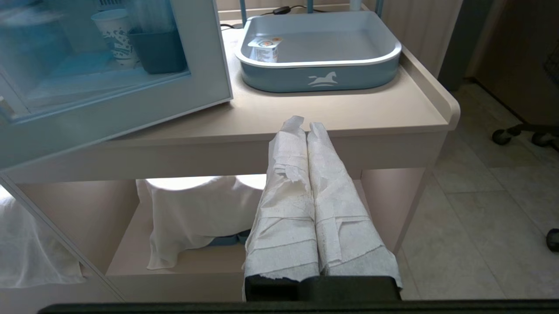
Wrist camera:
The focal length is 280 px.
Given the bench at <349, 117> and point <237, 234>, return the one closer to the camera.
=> The bench at <349, 117>.
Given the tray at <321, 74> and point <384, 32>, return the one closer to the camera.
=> The tray at <321, 74>.
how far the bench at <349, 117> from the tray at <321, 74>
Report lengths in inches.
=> About 4.4 inches.
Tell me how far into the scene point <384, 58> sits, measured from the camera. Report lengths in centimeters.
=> About 52.4 centimeters.
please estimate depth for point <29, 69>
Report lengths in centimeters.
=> About 53.5 centimeters.
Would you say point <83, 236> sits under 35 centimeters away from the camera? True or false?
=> False.
